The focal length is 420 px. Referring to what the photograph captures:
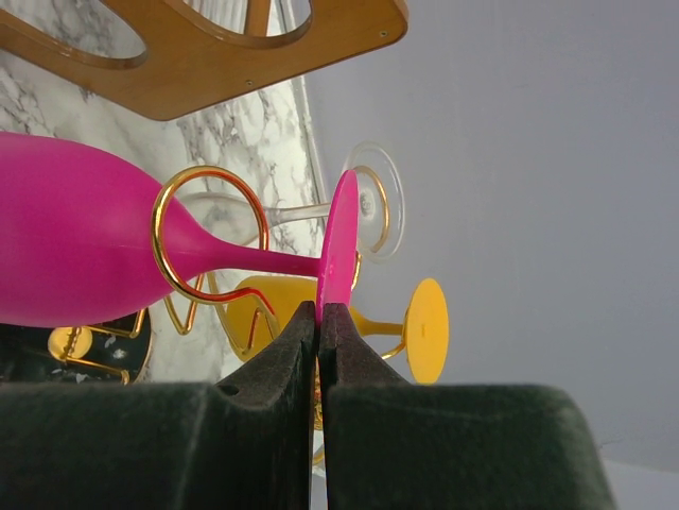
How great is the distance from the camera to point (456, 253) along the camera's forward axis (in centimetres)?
64.0

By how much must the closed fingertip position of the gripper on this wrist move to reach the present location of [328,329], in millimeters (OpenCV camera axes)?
(3, 1, -37)

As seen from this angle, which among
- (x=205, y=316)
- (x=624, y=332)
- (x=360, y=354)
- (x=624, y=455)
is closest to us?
(x=360, y=354)

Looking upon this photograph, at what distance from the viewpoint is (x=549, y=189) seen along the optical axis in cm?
54.6

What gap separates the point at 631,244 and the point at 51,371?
2.099ft

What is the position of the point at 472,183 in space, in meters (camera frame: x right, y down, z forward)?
(0.188, -0.105, 0.596)

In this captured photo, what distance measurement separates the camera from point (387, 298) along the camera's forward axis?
2.396 ft

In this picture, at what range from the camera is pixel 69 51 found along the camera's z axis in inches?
13.66

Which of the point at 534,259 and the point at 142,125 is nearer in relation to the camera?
the point at 142,125

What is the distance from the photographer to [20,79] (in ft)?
1.162

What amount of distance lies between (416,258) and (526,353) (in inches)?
8.62

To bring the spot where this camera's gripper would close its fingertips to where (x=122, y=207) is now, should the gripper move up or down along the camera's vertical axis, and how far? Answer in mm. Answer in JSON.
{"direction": "up", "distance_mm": 36}

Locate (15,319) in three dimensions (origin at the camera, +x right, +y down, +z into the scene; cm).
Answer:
(-12.1, 2.3, 15.3)

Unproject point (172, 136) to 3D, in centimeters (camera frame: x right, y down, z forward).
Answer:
(-19.4, -13.8, 47.5)

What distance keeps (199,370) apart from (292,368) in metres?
0.455

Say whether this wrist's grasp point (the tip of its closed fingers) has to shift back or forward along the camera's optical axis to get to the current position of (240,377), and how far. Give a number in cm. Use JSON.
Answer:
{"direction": "back", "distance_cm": 6.7}

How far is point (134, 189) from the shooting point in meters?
0.157

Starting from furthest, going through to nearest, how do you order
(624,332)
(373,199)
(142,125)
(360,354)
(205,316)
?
1. (624,332)
2. (205,316)
3. (142,125)
4. (373,199)
5. (360,354)

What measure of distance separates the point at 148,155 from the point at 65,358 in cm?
22.0

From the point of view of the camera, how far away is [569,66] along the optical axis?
495 millimetres

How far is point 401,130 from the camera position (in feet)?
2.060

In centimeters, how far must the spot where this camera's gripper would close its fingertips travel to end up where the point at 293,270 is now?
1.9

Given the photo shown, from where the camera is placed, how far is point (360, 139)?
2.190ft

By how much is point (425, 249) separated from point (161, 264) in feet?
1.851

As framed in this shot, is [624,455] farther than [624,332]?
Yes

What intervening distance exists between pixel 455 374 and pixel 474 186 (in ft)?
1.044

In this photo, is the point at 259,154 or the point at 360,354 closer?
the point at 360,354
